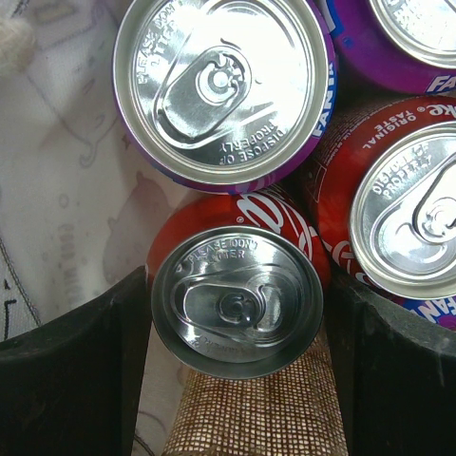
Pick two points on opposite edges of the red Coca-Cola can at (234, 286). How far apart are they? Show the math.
Real size: about 5.8 cm
Opposite edges: (151, 300), (328, 271)
Apparent size = sqrt((328 - 151)^2 + (300 - 271)^2) = 179 px
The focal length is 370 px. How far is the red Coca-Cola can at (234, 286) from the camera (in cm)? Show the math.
Depth = focal length * real size / apparent size = 370 * 5.8 / 179 = 12.0 cm
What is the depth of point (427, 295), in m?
0.115
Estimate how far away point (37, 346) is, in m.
0.074
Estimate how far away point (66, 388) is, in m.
0.071
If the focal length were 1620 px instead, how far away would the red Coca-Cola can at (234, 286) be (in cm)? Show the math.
Depth = focal length * real size / apparent size = 1620 * 5.8 / 179 = 52.5 cm
